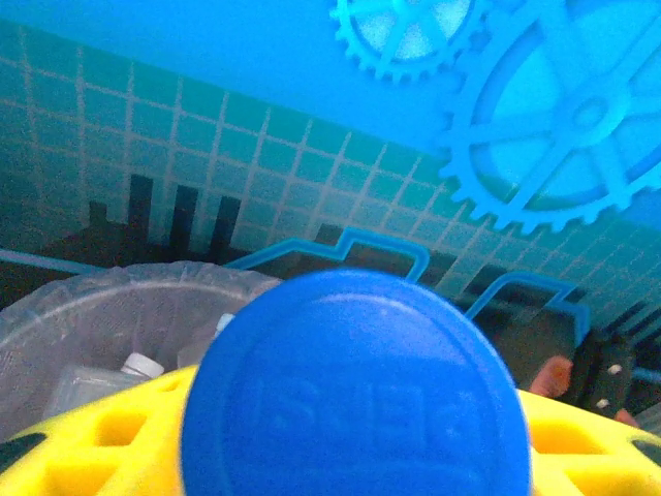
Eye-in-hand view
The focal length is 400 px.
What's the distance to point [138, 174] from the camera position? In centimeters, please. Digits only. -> 38.3
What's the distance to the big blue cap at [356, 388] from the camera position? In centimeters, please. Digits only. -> 5.5
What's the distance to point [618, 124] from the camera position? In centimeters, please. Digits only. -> 38.3
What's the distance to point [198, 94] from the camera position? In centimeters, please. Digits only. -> 33.8
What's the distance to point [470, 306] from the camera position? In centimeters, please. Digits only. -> 55.2
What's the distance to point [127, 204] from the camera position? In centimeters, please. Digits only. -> 40.4
